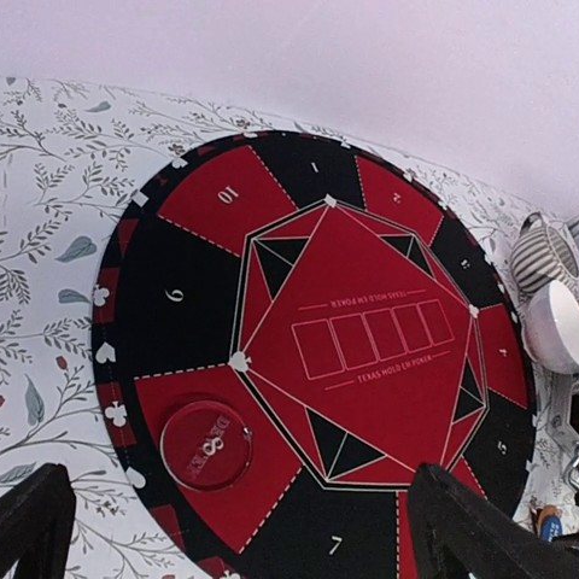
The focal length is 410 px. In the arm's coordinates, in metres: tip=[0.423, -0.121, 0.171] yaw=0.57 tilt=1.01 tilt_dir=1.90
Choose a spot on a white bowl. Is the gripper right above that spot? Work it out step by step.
White bowl: pixel (555, 332)
Where the gripper would land: (148, 494)
Gap right in the picture ≈ 0.402 m
Gap up in the picture ≈ 0.129 m
Picture right, in the arm's axes = (cos(yaw), sin(yaw)) = (cos(0.57), sin(0.57)) = (0.842, 0.540)
Picture up, in the arm's axes = (-sin(yaw), cos(yaw)) = (-0.540, 0.842)
Move = gap right * picture right + gap up * picture up = 0.402 * (0.842, 0.540) + 0.129 * (-0.540, 0.842) = (0.269, 0.326) m
Target = tip + move = (0.423, -0.121) + (0.269, 0.326) = (0.692, 0.205) m
Distance to move = sqrt(0.269^2 + 0.326^2) = 0.423 m
Lined up (within 0.02 m)? 0.423 >= 0.02, so no
